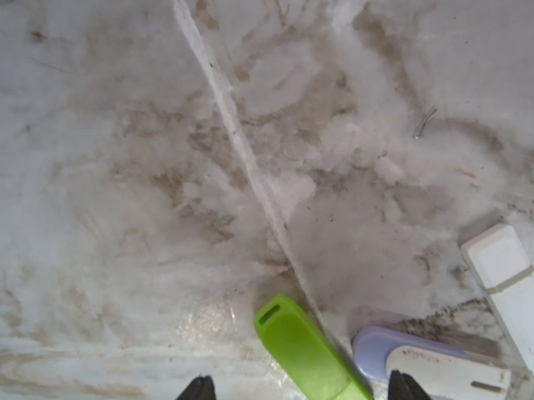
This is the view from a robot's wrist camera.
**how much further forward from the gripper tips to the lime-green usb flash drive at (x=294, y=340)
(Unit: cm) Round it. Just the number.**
2

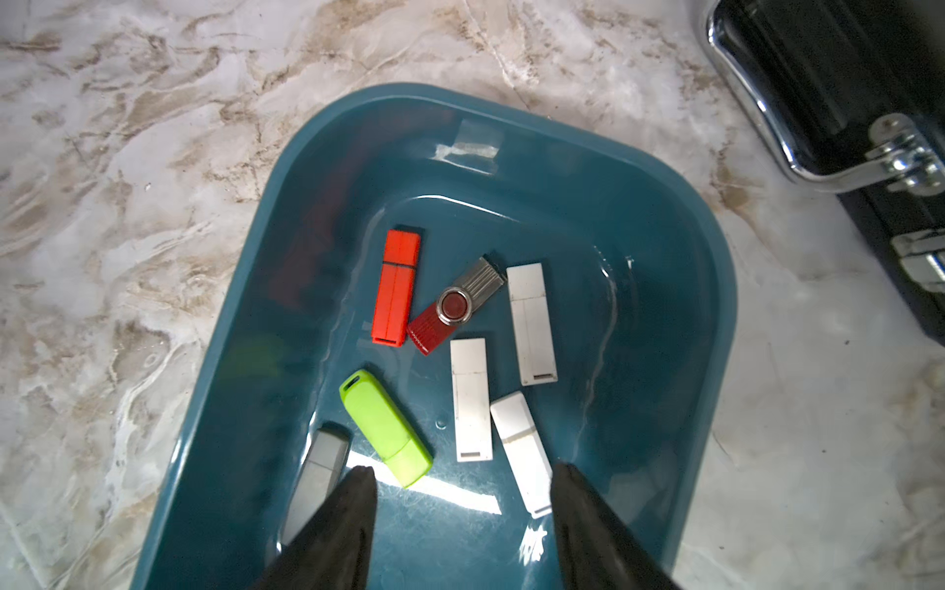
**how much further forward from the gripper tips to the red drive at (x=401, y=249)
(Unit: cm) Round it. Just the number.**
10

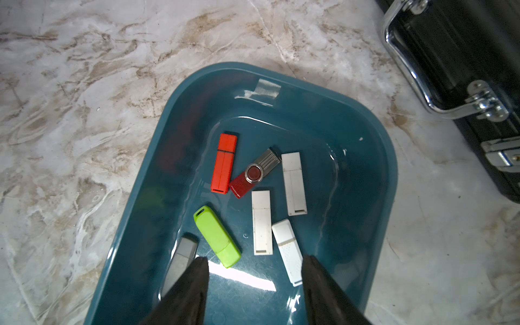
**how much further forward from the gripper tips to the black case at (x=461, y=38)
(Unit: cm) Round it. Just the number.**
11

